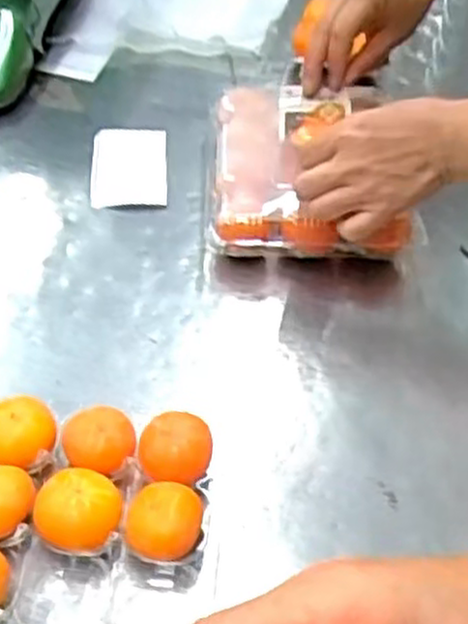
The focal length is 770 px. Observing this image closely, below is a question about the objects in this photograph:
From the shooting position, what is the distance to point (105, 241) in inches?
26.58

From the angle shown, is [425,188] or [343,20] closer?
[425,188]

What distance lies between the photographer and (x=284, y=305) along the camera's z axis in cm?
62.8

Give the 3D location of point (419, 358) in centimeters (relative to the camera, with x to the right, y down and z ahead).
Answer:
(13.9, 3.7, 60.0)

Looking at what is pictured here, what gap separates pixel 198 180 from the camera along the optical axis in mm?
744

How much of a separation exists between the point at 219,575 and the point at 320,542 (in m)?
0.067

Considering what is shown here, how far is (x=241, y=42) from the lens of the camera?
0.866 meters

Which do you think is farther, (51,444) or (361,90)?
(361,90)

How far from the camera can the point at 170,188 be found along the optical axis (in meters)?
0.727

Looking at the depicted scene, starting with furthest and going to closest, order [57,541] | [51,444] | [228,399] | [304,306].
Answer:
1. [304,306]
2. [228,399]
3. [51,444]
4. [57,541]

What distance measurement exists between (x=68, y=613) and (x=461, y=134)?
412 mm

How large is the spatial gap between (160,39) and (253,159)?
0.963ft

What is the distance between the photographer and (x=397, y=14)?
2.342 ft

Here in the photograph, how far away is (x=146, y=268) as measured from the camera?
653mm

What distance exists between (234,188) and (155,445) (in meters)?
0.258

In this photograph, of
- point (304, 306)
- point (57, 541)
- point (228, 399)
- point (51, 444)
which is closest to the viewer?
point (57, 541)

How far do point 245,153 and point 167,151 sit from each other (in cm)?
12.5

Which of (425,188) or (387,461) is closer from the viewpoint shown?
(387,461)

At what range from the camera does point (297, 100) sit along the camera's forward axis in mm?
709

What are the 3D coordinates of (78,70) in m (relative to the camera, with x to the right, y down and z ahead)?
(-0.168, -0.257, 0.862)

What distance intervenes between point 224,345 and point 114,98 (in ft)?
1.172

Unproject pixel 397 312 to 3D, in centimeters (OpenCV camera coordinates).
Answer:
(13.1, 0.2, 64.2)

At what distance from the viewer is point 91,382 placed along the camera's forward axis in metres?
0.565
